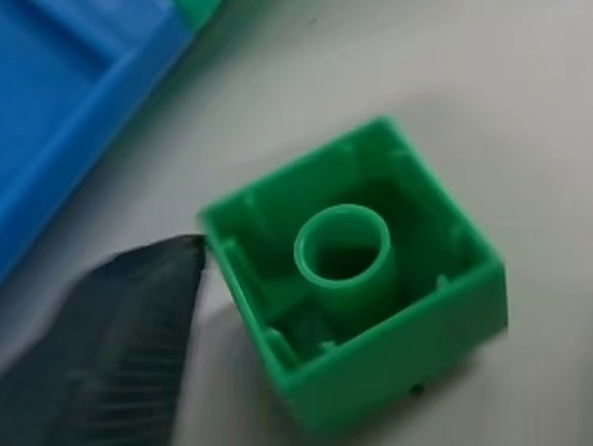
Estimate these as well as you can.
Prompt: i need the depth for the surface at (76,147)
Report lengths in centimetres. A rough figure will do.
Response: ~11 cm

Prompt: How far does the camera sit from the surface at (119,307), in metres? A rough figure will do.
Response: ~0.08 m

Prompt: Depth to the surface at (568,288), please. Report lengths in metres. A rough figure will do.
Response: ~0.10 m

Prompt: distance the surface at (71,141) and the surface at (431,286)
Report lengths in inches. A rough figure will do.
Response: ~2 in

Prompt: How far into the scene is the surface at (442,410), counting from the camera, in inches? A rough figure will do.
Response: ~4 in

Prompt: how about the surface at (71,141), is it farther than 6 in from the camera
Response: no

